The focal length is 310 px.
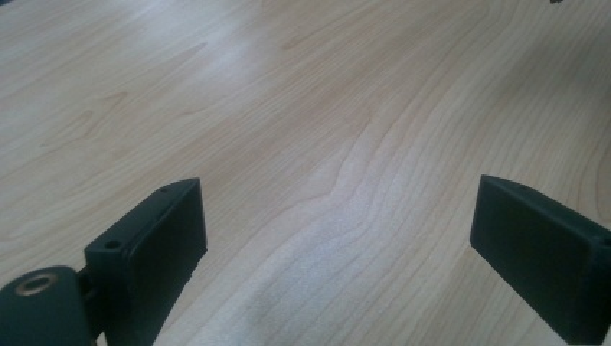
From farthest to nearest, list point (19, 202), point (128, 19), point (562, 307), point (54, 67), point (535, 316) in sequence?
point (128, 19) > point (54, 67) > point (19, 202) > point (535, 316) > point (562, 307)

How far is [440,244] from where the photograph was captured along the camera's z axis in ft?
0.51

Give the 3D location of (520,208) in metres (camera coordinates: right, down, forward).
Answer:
(0.051, 0.008, 0.072)

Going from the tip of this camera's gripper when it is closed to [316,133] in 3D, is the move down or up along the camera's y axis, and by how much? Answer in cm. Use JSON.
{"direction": "up", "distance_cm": 3.1}

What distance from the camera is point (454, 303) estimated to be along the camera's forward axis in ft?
0.47

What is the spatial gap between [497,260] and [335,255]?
0.09 metres

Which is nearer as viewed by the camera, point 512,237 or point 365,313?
point 512,237

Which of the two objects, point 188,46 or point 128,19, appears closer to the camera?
point 188,46

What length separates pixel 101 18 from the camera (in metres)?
0.27

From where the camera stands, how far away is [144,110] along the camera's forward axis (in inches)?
8.30

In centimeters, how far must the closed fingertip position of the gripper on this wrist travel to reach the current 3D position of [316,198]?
6.1

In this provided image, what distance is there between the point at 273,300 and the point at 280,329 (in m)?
0.01

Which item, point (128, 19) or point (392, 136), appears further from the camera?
point (128, 19)

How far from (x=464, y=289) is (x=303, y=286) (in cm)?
7.6

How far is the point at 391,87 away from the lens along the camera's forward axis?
21.5 cm

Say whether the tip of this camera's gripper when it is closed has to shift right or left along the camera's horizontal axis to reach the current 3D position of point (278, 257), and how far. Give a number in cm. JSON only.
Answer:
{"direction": "left", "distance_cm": 2.4}

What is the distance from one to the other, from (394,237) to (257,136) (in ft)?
0.33

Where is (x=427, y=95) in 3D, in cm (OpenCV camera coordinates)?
(8.3, -5.1, 20.9)

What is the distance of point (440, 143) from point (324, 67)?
3.84 inches

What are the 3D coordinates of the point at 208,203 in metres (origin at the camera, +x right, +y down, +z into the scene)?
(-0.053, 0.018, 0.173)

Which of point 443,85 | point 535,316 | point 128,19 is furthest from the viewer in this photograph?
point 128,19

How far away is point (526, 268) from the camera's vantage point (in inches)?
2.82

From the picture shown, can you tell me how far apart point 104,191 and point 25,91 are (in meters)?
0.12

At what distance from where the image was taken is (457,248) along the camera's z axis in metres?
0.15

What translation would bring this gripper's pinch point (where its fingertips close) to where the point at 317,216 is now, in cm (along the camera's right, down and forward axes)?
(-0.4, 1.7, 5.4)

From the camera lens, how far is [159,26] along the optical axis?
260 mm

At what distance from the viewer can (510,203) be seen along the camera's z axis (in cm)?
7.5
